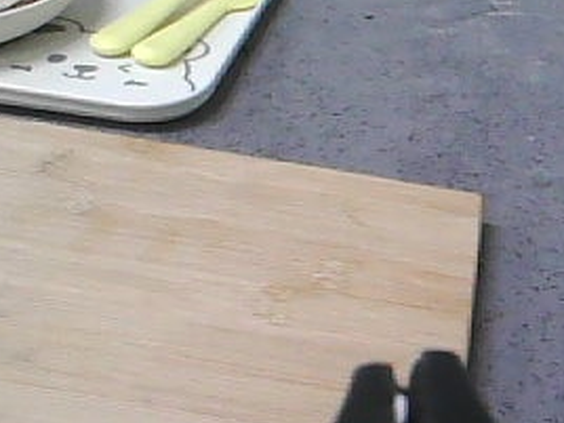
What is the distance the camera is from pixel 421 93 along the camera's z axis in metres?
0.55

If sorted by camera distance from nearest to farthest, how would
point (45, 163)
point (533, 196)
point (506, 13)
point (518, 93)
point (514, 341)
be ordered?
point (514, 341) < point (45, 163) < point (533, 196) < point (518, 93) < point (506, 13)

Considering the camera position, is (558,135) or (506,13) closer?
(558,135)

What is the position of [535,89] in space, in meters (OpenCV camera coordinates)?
(0.140, -0.067, 0.560)

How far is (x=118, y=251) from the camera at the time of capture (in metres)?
0.38

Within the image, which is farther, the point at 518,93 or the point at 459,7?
the point at 459,7

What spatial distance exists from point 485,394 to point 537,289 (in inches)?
2.73

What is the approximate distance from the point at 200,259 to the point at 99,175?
7.0 centimetres

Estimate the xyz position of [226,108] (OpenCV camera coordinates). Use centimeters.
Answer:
(-2.7, -5.1, 51.6)

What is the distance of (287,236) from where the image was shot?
0.40 m

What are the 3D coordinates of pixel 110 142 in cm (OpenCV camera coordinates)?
(-7.2, -3.0, 44.7)

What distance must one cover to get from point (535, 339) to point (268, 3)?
334 mm

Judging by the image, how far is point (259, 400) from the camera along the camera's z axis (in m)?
0.32

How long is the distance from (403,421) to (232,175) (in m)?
0.34

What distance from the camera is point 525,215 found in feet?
1.46

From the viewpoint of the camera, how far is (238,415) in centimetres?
31.3

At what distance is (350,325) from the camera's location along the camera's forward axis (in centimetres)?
35.1

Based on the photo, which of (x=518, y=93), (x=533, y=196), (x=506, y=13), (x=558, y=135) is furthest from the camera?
(x=506, y=13)

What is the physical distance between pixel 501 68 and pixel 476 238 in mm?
212

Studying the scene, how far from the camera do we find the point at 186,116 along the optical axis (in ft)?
1.66

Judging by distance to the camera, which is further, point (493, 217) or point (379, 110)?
point (379, 110)

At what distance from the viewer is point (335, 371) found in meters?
0.33

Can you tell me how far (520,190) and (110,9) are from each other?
27.0cm
